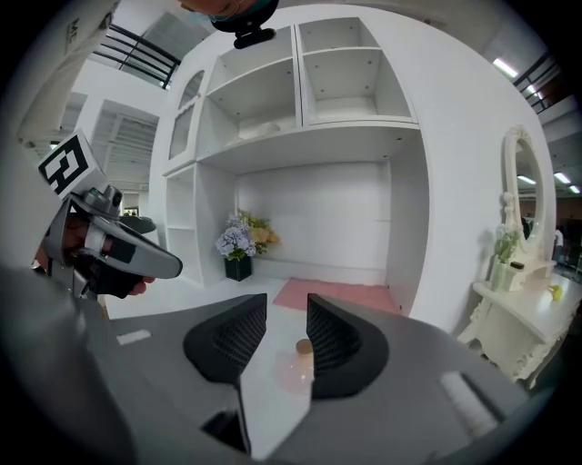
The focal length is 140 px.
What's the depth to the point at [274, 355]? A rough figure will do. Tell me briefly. Along the camera's viewing axis, the point at [274, 355] is 9 in out.
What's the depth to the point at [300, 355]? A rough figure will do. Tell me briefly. Along the camera's viewing axis, the point at [300, 355] is 7 in out.
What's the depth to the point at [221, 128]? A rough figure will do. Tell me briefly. Along the camera's viewing axis, the point at [221, 128] is 19 in out.
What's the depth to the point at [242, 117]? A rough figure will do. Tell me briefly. Along the camera's viewing axis, the point at [242, 117] is 22 in out.
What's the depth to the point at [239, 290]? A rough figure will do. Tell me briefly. Along the camera's viewing axis, the point at [239, 290] is 20 in out.
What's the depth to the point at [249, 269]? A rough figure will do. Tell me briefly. Along the camera's viewing axis, the point at [249, 269] is 24 in out.
